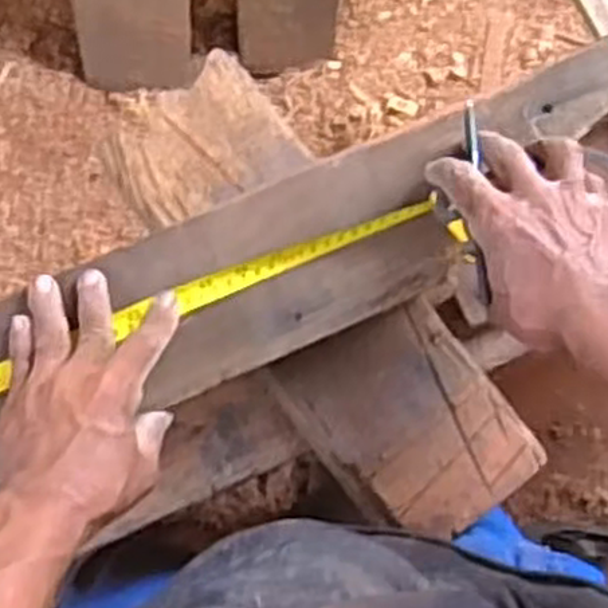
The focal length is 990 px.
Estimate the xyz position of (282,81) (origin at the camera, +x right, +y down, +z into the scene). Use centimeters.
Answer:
(-2.5, -26.4, 116.9)

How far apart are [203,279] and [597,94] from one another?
29.6cm

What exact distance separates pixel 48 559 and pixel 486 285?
285mm

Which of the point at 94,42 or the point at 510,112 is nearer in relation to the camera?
the point at 510,112

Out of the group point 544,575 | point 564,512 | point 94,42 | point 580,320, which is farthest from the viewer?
point 564,512

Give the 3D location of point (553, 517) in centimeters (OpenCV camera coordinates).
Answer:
(33.6, 28.7, 132.0)

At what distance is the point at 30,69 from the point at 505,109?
24.16 inches

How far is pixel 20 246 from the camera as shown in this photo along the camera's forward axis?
1063mm

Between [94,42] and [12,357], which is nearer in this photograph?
[12,357]

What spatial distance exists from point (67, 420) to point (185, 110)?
0.271 m

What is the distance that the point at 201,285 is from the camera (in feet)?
2.158

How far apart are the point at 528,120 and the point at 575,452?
2.501 feet

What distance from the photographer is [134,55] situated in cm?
108.3

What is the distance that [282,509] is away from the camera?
1333 millimetres

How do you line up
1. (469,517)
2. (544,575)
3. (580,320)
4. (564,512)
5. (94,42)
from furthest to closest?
(564,512)
(94,42)
(469,517)
(544,575)
(580,320)

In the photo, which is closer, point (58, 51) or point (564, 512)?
point (58, 51)

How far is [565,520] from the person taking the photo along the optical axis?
51.71 inches

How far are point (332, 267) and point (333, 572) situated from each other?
204 millimetres

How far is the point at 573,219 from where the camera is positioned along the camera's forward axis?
0.573 meters

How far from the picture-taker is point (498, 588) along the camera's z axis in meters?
0.558

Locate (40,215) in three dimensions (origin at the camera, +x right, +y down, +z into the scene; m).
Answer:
(-0.277, -0.094, 1.072)

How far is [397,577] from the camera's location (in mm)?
535

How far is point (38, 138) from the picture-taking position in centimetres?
107.3
